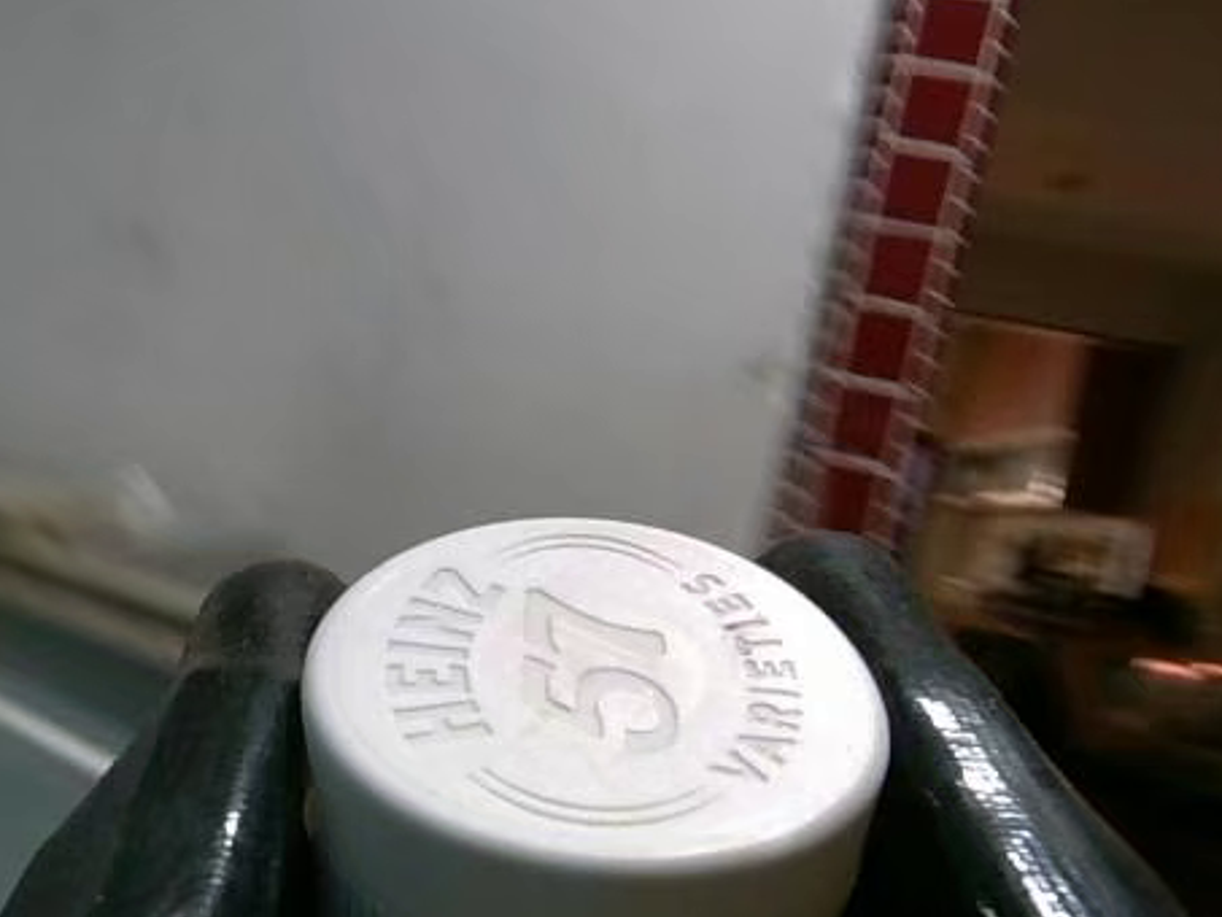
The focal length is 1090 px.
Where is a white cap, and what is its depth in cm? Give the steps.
Position in the image: (600, 745)
Edges: (316, 803), (869, 803)
Span in pixels = 869 - 316 = 553 px
Physical span ≈ 3.2 cm
Depth = focal length · physical span / span in pixels = 1090 · 3.2 / 553 = 6.3 cm
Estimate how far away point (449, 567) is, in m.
0.079
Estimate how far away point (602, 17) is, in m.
0.822
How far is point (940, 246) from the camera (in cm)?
71.0
